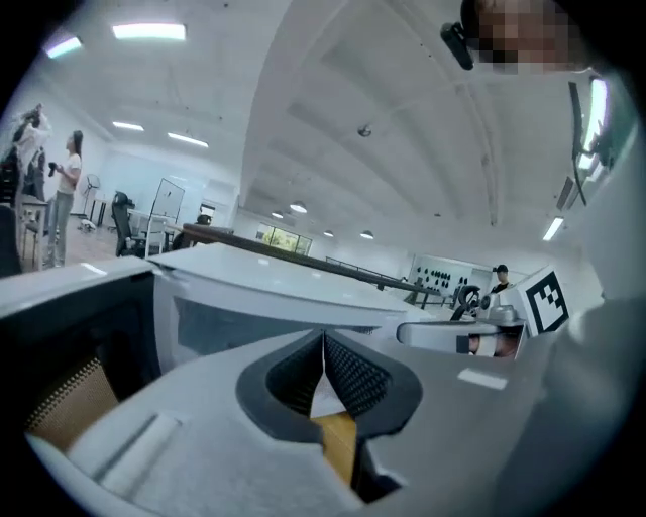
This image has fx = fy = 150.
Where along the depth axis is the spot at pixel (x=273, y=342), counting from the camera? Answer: That's 0.09 m.
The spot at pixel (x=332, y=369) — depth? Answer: It's roughly 0.09 m from the lens.
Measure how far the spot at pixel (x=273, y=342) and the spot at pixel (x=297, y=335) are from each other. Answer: Close to 0.02 m.
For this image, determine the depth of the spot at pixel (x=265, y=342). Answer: Roughly 0.09 m.
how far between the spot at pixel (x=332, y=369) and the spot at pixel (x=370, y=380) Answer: 0.04 m or so.
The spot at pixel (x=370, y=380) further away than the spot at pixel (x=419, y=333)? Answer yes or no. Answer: no
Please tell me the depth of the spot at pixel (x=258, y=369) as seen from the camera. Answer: I'd say 0.06 m.
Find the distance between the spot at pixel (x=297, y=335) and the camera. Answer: The camera is 0.10 m from the spot at pixel (x=297, y=335).
